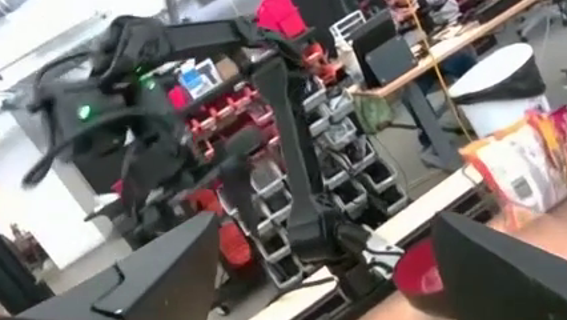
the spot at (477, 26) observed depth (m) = 2.26
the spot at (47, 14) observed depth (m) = 3.84
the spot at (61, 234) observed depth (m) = 4.80
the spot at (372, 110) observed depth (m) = 3.94
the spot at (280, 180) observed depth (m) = 2.19
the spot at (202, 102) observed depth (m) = 2.15
